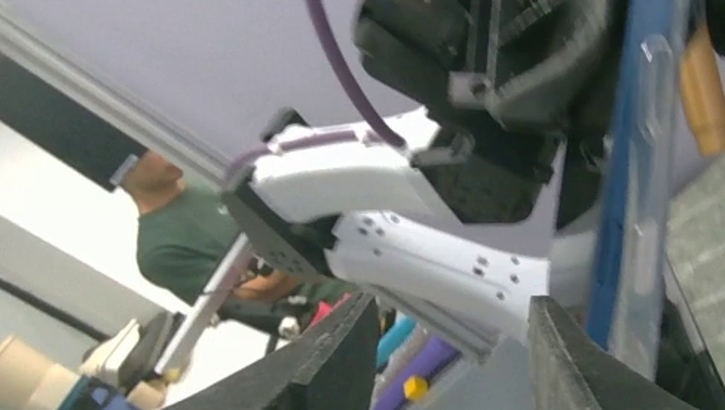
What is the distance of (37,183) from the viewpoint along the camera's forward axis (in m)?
3.234

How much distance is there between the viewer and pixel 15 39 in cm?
76.2

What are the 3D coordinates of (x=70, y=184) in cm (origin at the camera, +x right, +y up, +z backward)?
(-135.4, 9.1, -332.6)

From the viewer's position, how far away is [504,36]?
0.220 m

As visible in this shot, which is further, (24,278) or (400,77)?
(24,278)

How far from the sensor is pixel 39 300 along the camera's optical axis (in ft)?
10.466

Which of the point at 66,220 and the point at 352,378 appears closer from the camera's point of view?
the point at 352,378

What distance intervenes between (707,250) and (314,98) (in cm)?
46.1

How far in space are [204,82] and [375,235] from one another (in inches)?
13.62

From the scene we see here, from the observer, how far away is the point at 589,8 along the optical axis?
0.190 metres

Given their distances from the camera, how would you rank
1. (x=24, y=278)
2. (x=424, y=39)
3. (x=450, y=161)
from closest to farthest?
(x=424, y=39), (x=450, y=161), (x=24, y=278)

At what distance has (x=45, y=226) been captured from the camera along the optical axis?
3.100 meters

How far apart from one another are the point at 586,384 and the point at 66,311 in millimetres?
3440

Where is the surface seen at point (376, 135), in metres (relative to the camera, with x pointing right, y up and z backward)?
(0.011, 0.045, -0.428)

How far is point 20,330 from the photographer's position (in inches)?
119.85

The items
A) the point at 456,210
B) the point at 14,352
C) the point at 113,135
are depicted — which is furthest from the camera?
the point at 14,352

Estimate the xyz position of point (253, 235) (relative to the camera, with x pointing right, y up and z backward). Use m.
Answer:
(-0.085, -0.025, -0.546)

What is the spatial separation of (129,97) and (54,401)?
2.301 meters

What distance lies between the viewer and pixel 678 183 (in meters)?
0.728

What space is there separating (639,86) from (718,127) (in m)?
0.353

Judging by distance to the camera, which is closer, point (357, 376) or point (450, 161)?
point (357, 376)

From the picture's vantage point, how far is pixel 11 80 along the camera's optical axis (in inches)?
34.97

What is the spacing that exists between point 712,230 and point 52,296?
3.128 meters
